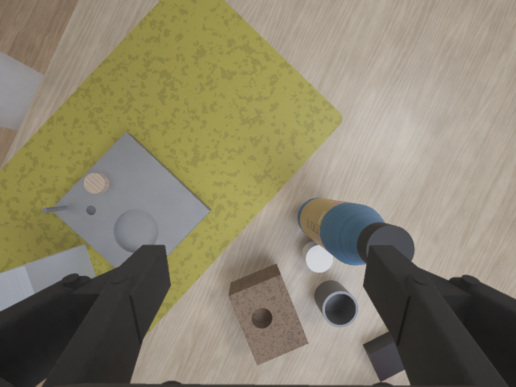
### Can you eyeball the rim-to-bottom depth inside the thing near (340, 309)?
2.9cm

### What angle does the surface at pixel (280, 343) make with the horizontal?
0°

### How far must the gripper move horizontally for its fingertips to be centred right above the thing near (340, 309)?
13.9cm

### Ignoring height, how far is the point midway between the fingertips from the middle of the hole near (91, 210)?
17.8cm

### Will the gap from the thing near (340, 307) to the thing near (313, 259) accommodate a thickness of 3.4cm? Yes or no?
No

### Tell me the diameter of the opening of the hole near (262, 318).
2.2cm

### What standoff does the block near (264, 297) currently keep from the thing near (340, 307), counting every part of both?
2.6cm

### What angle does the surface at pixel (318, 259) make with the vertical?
90°

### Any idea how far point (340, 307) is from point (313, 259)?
7.8cm

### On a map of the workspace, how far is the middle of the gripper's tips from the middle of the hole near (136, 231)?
13.1cm

